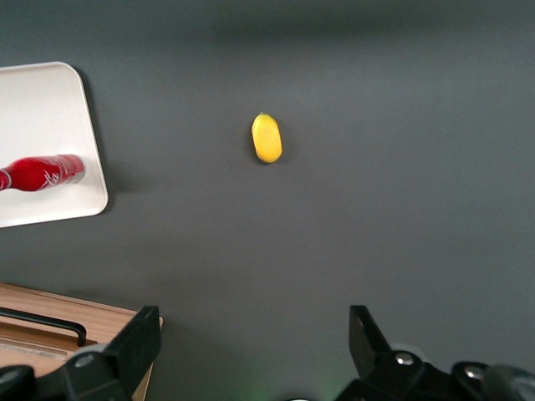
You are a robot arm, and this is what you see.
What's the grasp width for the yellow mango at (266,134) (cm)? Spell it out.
five centimetres
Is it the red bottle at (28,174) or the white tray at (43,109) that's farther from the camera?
the white tray
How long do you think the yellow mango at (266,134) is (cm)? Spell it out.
eight centimetres
